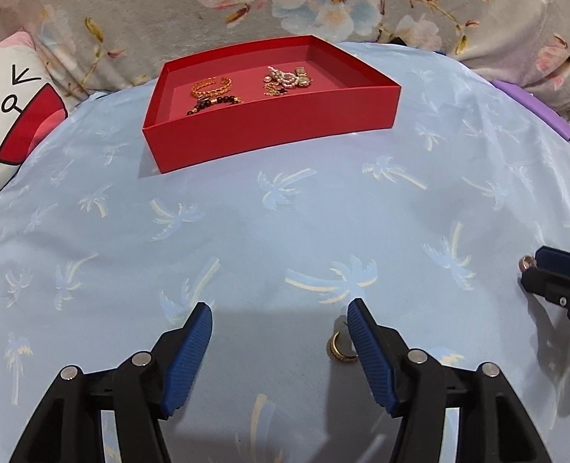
> Could you check which is nearer to the camera, the spot at 460,379 or the spot at 108,308? Tell me briefly.
The spot at 460,379 is closer to the camera.
> what is distance of the spot at 400,121 to the camera
No need to be exact. Tell me briefly.
264 mm.
> In three-dimensional space, how far apart are the spot at 457,233 and the spot at 460,379? No need to be exact. Tell me briefly.
Roughly 121 mm in a straight line.
> Does the camera see the spot at 239,349 at a greater distance than the spot at 359,147? Answer yes or no.
no
> What's the 3D distance the spot at 453,261 to the spot at 359,147? No need to be exact. Tell me briefly.
Close to 133 mm.
> How far does the camera sit from the spot at 457,233? No need to be exact. Tell me briefly.
It's 158 mm away.
> Calculate the distance from the spot at 239,349 to the spot at 108,308. No need to be exact. Tell me briefly.
Somewhere around 87 mm.
> How far is the spot at 453,261 from me, looking through this camera? No need to be exact. Tell me briefly.
Roughly 143 mm from the viewpoint.
